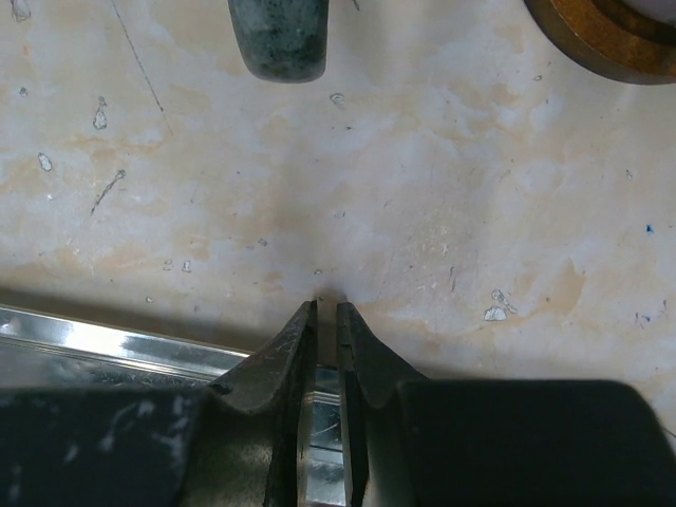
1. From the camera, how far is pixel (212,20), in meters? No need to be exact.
~0.13 meters
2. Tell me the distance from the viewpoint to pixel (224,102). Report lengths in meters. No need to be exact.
~0.14 meters
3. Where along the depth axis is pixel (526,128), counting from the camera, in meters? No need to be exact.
~0.14 meters
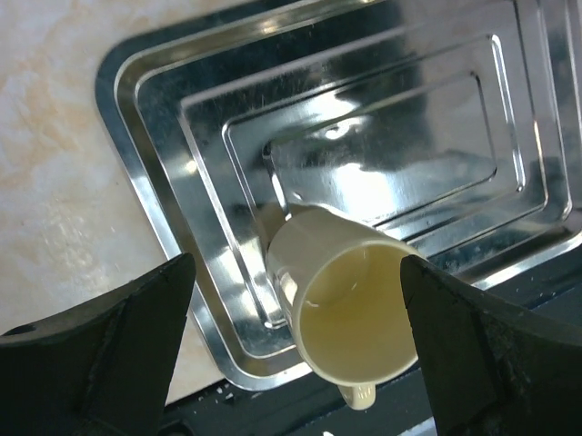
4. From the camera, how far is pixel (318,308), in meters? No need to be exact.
~0.24 meters
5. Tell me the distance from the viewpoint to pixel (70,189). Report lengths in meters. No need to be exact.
~0.22 meters
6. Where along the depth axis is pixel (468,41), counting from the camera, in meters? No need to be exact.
~0.27 meters
